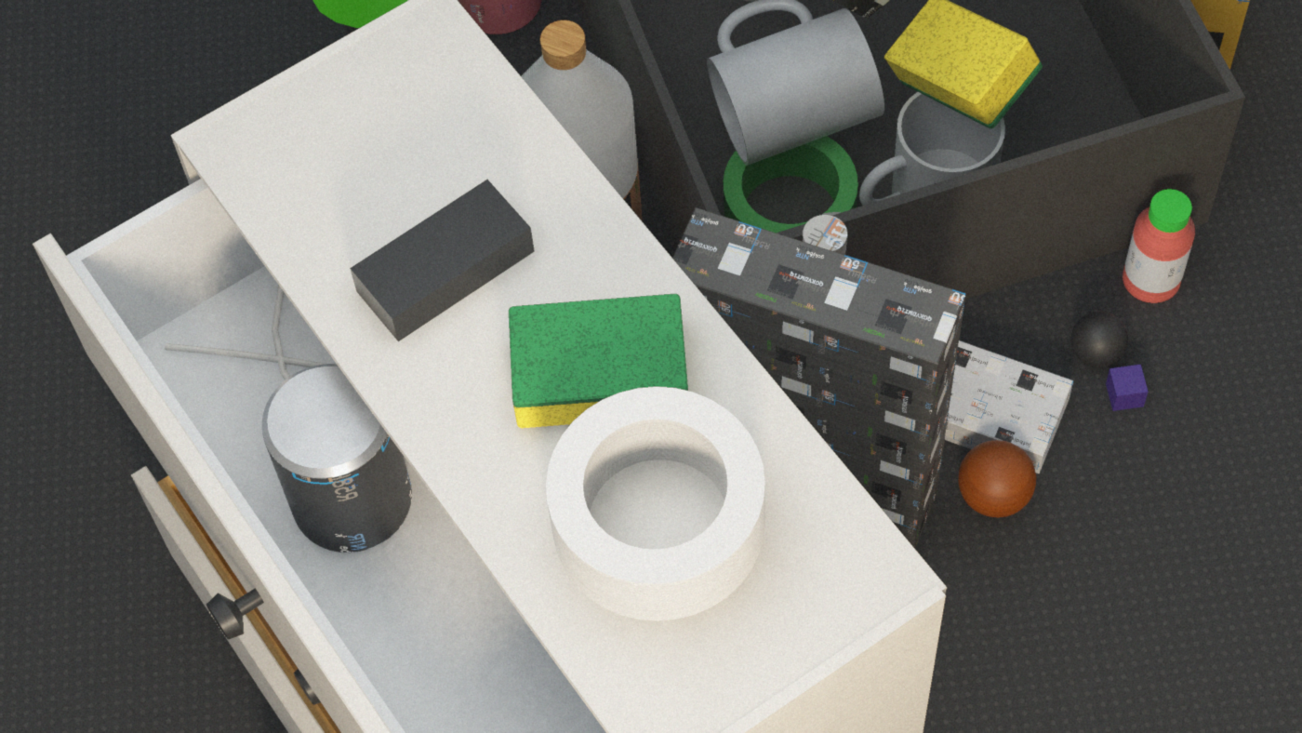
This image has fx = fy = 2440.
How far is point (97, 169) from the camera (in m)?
1.986
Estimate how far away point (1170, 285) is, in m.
1.868
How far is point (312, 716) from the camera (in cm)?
159.5
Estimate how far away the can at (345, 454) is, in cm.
142.7
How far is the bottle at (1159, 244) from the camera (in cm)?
177.8
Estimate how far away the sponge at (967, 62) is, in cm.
191.8
